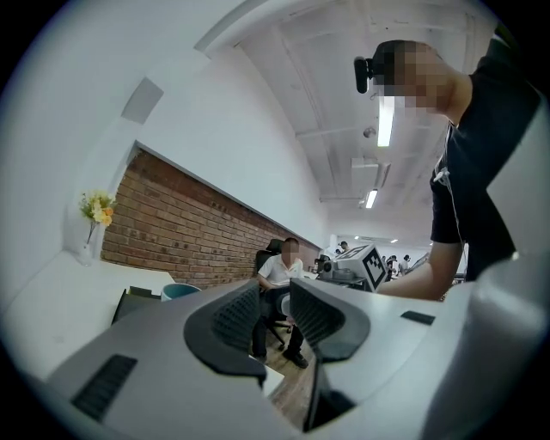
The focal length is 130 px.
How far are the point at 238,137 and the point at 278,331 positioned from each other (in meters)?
2.146

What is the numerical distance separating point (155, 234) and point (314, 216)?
3187mm

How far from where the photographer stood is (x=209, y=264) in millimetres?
1042

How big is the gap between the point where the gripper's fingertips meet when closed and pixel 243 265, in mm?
1441

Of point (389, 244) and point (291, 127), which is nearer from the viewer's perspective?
point (291, 127)

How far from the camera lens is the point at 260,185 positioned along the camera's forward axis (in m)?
1.396

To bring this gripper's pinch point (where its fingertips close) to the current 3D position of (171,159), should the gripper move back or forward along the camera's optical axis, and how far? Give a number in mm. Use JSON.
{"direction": "forward", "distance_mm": 519}

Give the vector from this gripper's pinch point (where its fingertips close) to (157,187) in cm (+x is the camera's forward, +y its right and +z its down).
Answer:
(56.4, -78.4, -26.0)

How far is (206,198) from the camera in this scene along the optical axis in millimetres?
996

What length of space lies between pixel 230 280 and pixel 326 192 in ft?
11.713

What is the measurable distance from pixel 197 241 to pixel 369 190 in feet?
10.732

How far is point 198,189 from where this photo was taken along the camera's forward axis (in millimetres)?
925

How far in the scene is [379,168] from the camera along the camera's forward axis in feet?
6.182

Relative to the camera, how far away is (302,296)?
0.087 meters

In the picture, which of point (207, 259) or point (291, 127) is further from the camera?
point (291, 127)

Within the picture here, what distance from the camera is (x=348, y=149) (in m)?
2.244

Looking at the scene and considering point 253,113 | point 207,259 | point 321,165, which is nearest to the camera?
point 207,259

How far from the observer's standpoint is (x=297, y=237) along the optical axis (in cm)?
266.7

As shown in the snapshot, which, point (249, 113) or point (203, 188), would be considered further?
point (249, 113)

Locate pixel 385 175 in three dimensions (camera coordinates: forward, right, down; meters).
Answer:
(2.001, 2.148, -0.841)

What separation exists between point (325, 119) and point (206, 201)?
223.6 cm

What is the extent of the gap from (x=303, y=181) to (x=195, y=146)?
2122mm

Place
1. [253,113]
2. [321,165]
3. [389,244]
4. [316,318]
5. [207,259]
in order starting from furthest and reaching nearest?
[389,244] → [321,165] → [253,113] → [207,259] → [316,318]

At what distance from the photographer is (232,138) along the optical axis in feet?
3.291

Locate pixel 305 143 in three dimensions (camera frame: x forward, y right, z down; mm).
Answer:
(2236, 585, -1452)

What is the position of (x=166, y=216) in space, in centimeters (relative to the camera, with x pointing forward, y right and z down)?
(73.8, -74.5, -1.3)

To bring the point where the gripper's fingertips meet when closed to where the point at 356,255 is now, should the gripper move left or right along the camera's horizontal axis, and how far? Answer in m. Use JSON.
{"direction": "right", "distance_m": 0.117}
